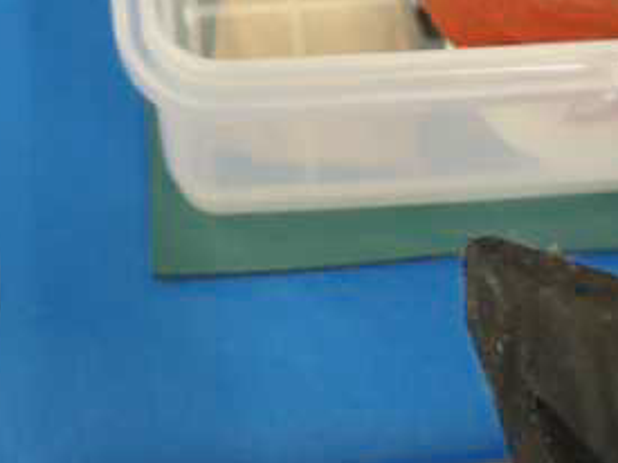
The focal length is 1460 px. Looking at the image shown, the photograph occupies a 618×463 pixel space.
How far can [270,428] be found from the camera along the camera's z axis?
325 millimetres

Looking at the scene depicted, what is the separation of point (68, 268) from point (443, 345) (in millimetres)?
88

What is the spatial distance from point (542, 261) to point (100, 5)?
240 mm

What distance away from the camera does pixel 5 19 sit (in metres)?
0.360

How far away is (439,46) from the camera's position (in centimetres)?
35.6

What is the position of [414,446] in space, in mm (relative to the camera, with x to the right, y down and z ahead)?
(23, 47, 324)

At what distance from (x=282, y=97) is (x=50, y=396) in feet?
0.335

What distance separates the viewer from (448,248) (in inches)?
13.50

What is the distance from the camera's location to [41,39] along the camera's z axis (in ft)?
1.177

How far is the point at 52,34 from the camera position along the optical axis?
0.359m

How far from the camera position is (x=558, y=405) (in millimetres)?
130

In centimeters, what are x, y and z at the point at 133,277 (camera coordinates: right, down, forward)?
(-4.1, 1.1, 33.9)

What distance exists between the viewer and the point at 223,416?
12.87 inches

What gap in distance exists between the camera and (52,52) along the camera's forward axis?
14.07 inches

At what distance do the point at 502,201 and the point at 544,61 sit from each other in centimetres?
7.1

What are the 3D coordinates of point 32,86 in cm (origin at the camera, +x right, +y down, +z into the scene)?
(-6.7, -3.5, 35.4)
